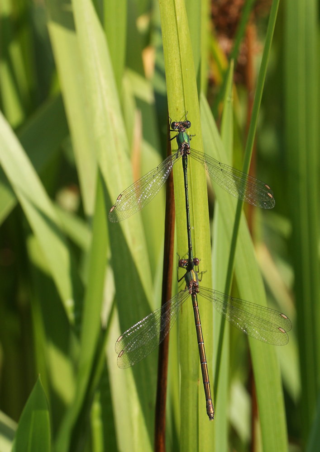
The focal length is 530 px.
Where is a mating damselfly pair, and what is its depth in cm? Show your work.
Location: (222, 303)
Endpoints: (186, 115), (211, 418)
Size in pixels = √((211 - 186)² + (418 - 115)²) = 304 px
Actual size ≈ 8.2 cm
Distance = focal length · actual size / size in pixels = 530 · 8.2 / 304 = 14.3 cm
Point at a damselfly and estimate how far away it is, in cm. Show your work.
Location: (223, 304)
Endpoints: (117, 339), (283, 313)
Size in pixels = √((283 - 117)² + (339 - 313)²) = 168 px
Actual size ≈ 4.5 cm
Distance = focal length · actual size / size in pixels = 530 · 4.5 / 168 = 14.2 cm
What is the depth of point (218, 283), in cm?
14.6
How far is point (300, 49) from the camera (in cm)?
19.5
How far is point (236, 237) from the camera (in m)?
0.136
